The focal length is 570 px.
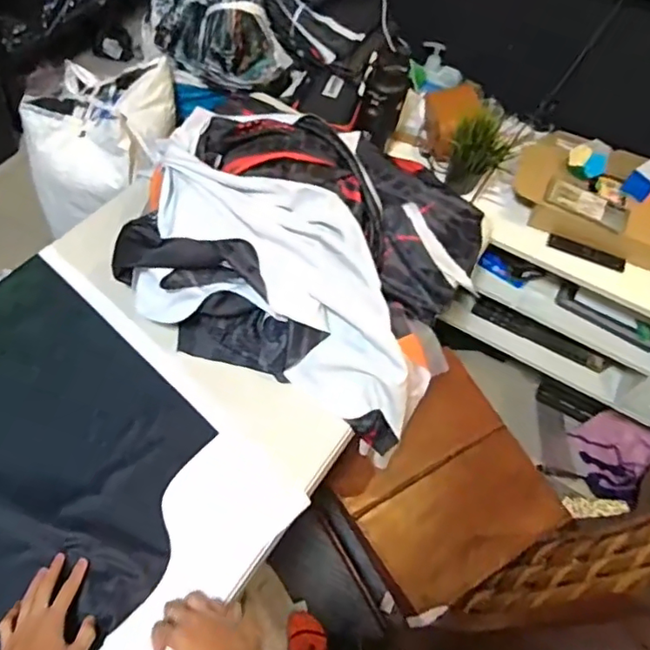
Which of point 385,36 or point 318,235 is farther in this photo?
point 385,36

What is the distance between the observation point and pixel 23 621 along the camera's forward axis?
0.626m

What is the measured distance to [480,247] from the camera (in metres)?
1.103

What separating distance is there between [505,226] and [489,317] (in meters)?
0.303

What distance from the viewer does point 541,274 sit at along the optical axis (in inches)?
53.63

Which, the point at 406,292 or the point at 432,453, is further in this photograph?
the point at 432,453

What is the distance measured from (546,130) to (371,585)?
116.7cm

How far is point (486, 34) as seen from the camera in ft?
4.261

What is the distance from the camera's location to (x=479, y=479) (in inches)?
44.05

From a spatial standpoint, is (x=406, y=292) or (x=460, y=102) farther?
(x=460, y=102)

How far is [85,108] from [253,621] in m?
1.191

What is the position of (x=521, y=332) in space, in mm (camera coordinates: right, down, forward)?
(494, 17, 1505)

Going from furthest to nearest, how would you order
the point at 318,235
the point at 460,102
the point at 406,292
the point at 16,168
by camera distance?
the point at 16,168 > the point at 460,102 > the point at 406,292 > the point at 318,235

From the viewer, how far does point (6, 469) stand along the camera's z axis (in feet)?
2.445

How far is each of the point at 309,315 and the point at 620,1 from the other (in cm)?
87.2

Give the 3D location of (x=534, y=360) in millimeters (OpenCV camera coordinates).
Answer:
(532, 88, 1528)

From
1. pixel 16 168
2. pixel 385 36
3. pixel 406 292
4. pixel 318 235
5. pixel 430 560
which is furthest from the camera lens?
pixel 16 168

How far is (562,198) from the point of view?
4.034ft

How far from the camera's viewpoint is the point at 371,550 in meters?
1.064

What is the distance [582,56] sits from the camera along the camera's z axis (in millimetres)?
1190

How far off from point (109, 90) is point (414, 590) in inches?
47.14

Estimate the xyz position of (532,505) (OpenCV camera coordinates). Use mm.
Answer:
(381, 334, 1119)

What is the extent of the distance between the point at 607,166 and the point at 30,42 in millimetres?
1864
